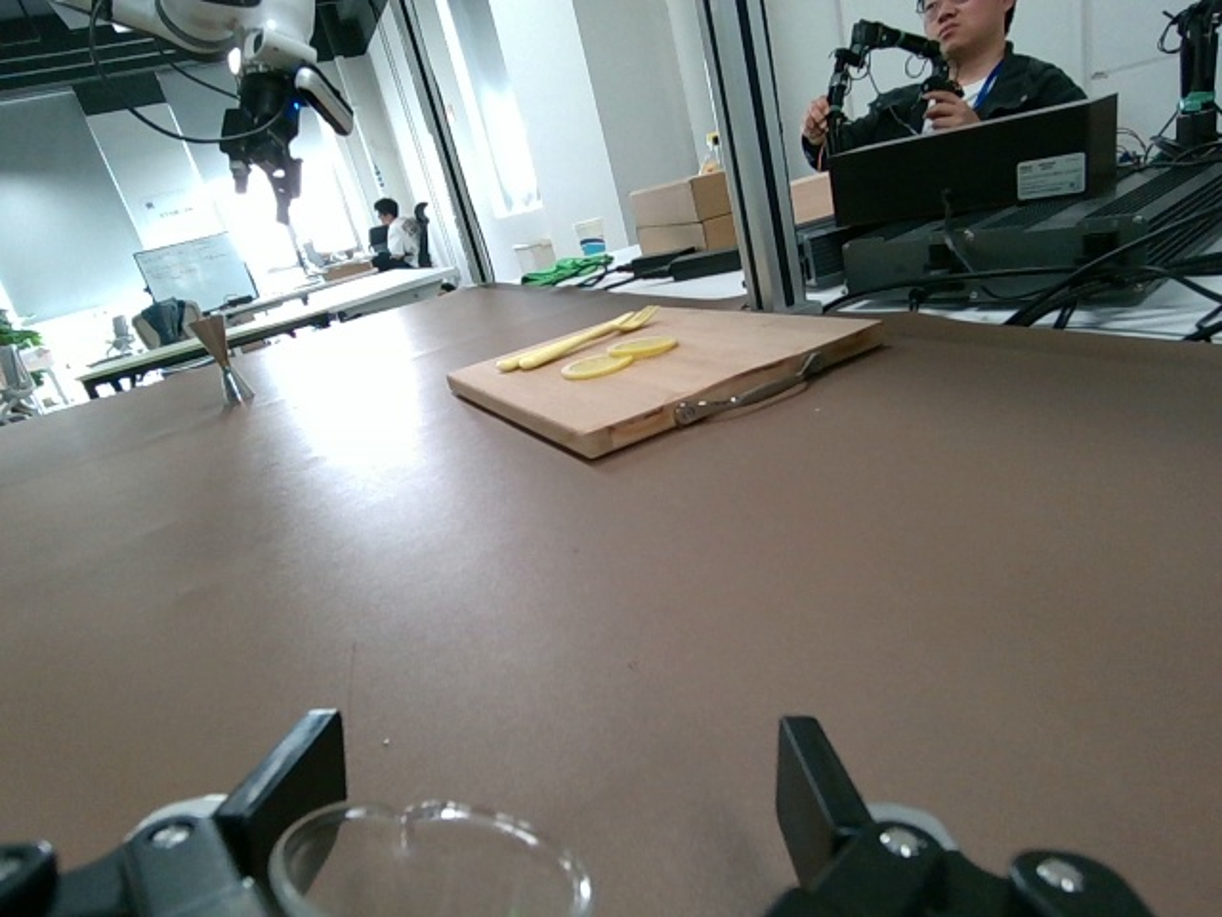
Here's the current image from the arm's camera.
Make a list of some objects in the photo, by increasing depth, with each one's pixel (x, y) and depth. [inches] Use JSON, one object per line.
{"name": "wooden cutting board", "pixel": [720, 354], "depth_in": 21.2}
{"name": "yellow lemon slice", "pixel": [589, 367], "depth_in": 23.0}
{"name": "computer monitor", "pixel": [1068, 149], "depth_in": 23.2}
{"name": "yellow lemon slice", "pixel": [646, 346], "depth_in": 23.3}
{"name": "yellow fork", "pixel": [537, 358], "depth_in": 25.4}
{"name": "metal jigger", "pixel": [210, 331], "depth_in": 36.5}
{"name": "cardboard box", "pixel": [694, 199], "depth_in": 46.0}
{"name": "cardboard box", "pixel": [718, 232], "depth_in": 46.9}

